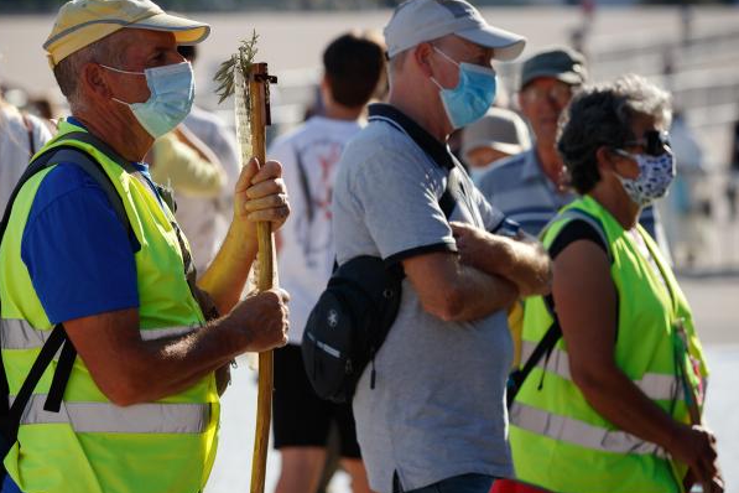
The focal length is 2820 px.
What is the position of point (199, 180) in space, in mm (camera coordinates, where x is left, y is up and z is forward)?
(643, 251, 10685)

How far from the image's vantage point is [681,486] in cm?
761

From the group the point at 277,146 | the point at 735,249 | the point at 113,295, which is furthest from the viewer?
the point at 735,249

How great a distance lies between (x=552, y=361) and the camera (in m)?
7.68

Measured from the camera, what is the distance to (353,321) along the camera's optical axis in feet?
21.9

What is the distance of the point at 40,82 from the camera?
71.5 metres

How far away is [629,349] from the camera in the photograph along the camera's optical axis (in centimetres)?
748

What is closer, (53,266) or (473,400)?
(53,266)

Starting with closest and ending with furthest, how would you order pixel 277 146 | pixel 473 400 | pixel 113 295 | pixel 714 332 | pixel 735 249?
pixel 113 295 < pixel 473 400 < pixel 277 146 < pixel 714 332 < pixel 735 249

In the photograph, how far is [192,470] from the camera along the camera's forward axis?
585 centimetres

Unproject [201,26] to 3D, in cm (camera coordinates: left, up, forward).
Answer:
(36, 47, 609)

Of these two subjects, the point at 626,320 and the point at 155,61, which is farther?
the point at 626,320

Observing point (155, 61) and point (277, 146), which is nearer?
point (155, 61)

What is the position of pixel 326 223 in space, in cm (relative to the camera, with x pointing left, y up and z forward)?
(17, 9, 1108)

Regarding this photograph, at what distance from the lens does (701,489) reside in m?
7.88

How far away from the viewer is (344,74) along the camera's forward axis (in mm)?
10761

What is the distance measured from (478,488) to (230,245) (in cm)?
83

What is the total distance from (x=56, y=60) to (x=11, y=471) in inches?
35.9

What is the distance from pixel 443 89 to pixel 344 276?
23.0 inches

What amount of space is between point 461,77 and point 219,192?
4074 mm

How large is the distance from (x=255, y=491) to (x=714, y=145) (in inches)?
2367

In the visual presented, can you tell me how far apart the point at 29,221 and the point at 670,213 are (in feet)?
91.6

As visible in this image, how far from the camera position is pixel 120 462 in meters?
5.66
